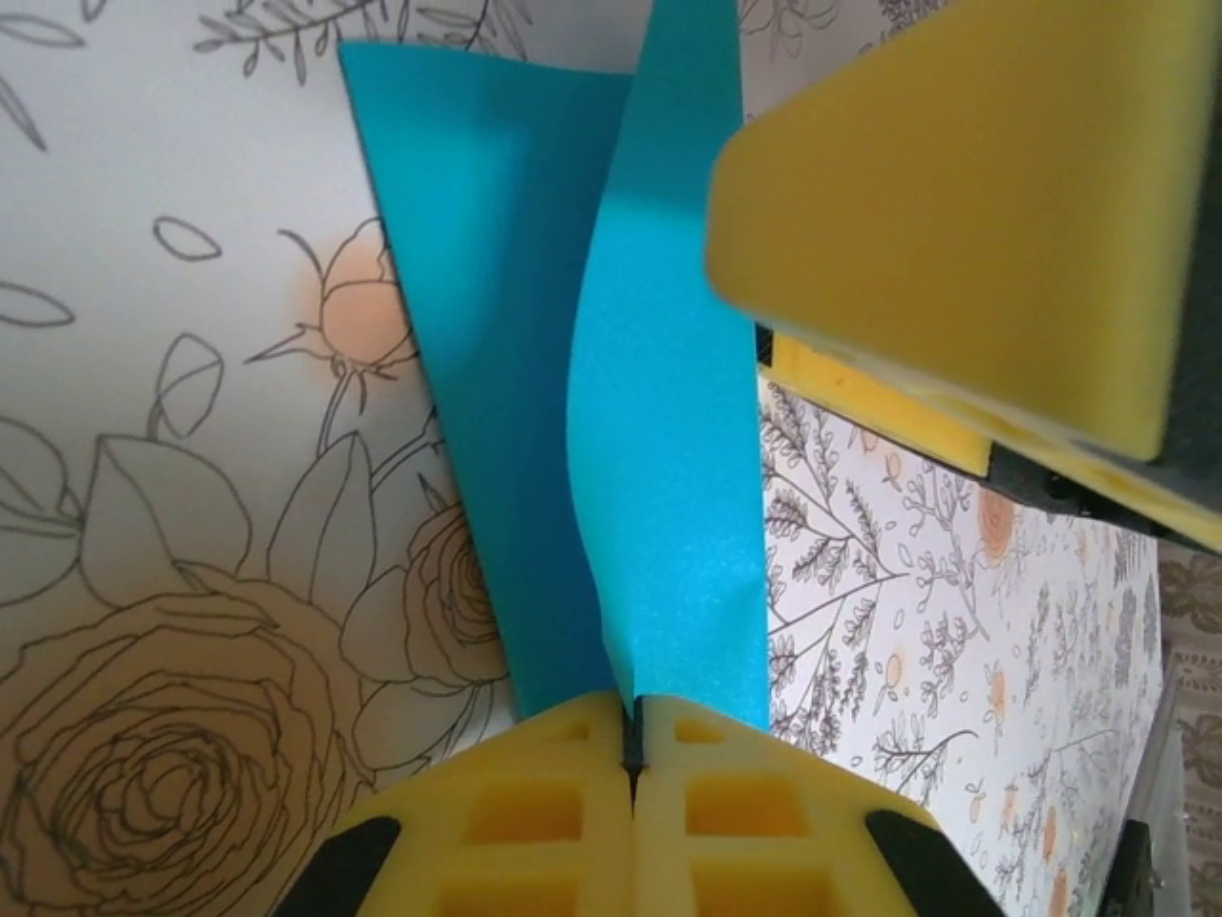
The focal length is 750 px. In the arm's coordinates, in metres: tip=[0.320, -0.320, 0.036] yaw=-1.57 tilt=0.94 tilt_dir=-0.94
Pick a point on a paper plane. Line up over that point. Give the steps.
Paper plane: at (659, 440)
Spot straight below the gripper: (550, 709)
Error right in the image ~ 0.013 m
Error up in the image ~ 0.038 m
Image right, in the arm's axes = (cos(yaw), sin(yaw)) = (cos(-1.57), sin(-1.57)) = (0.001, -1.000)
Image up, in the arm's axes = (-sin(yaw), cos(yaw)) = (1.000, 0.001)
Move = error right * image right + error up * image up = 0.013 * (0.001, -1.000) + 0.038 * (1.000, 0.001) = (0.038, -0.013) m
New position = tip + move = (0.320, -0.320) + (0.038, -0.013) = (0.358, -0.333) m
Distance to move = sqrt(0.038**2 + (-0.013)**2) = 0.040 m
Lined up before the move (within 0.02 m)? 0.040 >= 0.02, so no
